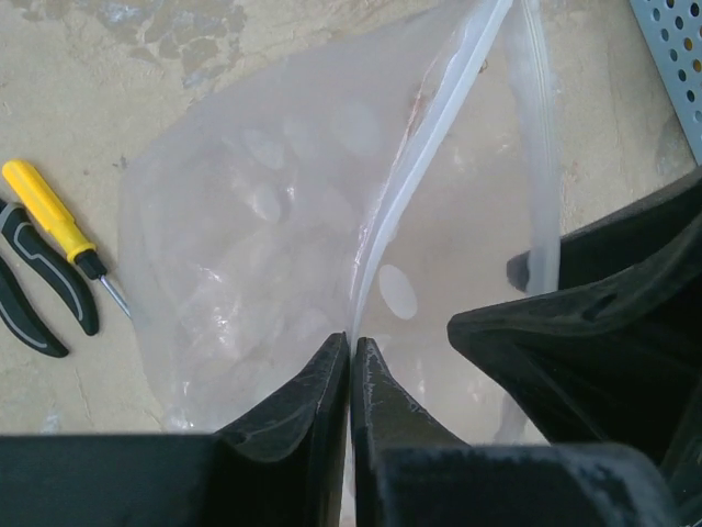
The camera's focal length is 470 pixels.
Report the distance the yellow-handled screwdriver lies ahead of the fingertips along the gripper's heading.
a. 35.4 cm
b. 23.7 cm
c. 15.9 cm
c. 15.9 cm
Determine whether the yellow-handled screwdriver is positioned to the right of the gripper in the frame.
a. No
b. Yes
a. No
